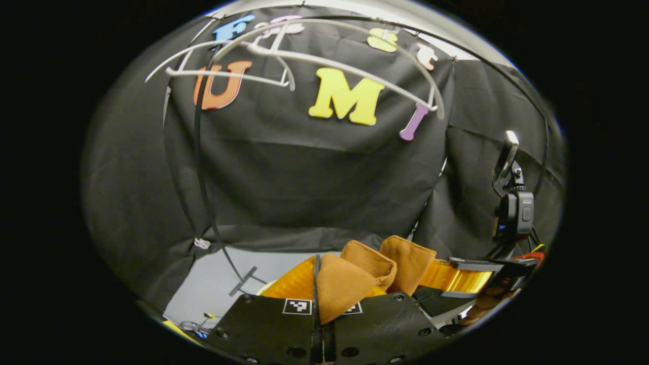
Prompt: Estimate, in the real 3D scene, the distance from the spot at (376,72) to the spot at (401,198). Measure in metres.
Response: 0.837 metres

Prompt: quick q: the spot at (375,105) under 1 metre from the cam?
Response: Yep

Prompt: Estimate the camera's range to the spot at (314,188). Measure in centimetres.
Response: 78.4 centimetres

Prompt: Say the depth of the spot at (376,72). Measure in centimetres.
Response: 54.0 centimetres

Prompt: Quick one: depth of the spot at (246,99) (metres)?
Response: 0.508 metres

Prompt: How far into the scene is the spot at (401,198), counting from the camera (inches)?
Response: 37.0 inches

